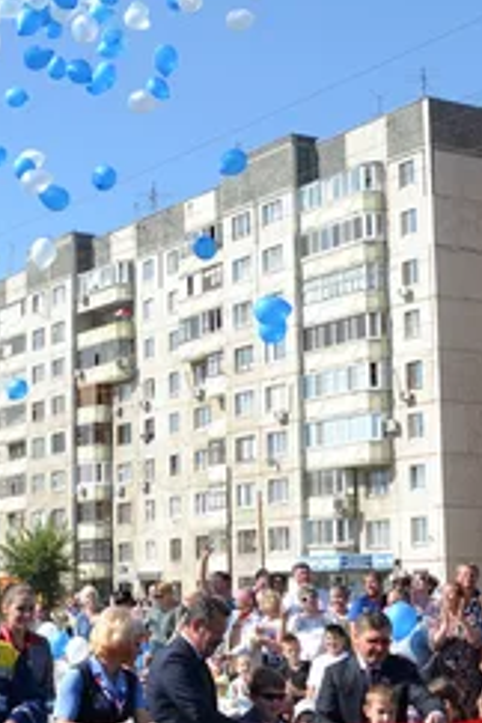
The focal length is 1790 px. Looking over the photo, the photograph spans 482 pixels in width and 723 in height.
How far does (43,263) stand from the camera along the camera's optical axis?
49.5 ft

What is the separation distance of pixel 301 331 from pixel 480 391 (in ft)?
31.2

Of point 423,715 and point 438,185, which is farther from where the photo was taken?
point 438,185

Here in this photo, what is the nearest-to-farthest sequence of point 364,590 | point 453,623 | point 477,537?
1. point 453,623
2. point 364,590
3. point 477,537

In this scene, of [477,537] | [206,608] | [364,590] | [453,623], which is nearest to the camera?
[206,608]

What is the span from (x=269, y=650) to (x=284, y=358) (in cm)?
6883

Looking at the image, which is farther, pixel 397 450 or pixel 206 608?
pixel 397 450

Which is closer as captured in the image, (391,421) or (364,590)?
(364,590)

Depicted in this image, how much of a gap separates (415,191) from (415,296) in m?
4.33

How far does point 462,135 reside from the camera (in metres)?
74.4

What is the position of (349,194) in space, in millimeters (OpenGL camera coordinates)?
(4647, 7137, -76822)

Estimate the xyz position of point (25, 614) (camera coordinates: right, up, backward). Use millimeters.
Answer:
(-1238, -1446, -10351)

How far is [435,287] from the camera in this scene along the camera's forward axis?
72229 millimetres

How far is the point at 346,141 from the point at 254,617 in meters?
63.6

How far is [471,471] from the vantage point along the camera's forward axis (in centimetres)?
7177

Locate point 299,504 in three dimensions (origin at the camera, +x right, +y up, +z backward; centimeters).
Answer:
(249, -616, -7853)

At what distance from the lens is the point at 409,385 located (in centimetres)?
7344

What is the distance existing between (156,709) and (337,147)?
233ft

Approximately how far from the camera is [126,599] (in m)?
14.6

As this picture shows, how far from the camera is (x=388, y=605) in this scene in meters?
18.7

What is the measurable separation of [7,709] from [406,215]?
6669cm

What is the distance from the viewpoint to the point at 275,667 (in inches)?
400

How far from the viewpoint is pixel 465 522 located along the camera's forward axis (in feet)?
234
